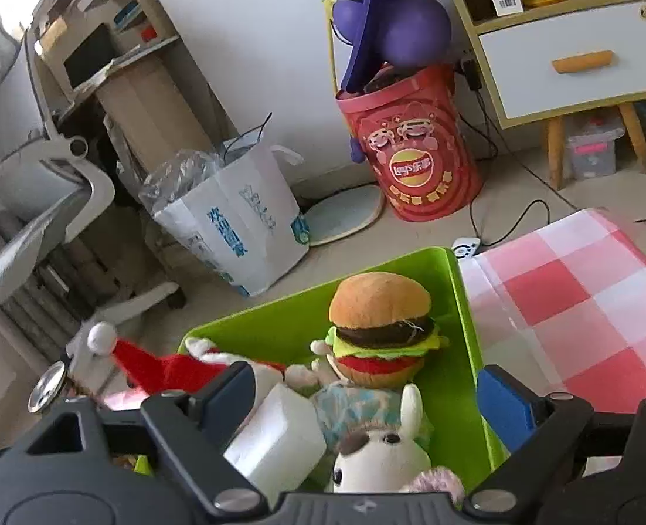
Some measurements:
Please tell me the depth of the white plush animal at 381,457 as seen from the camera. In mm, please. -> About 189 millimetres
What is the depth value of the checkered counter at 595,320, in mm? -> About 260 millimetres
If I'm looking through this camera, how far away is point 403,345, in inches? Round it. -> About 11 inches
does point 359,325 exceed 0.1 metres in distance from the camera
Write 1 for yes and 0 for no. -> 1
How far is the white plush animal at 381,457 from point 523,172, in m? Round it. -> About 0.93 metres
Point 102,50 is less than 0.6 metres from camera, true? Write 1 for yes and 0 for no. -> 0
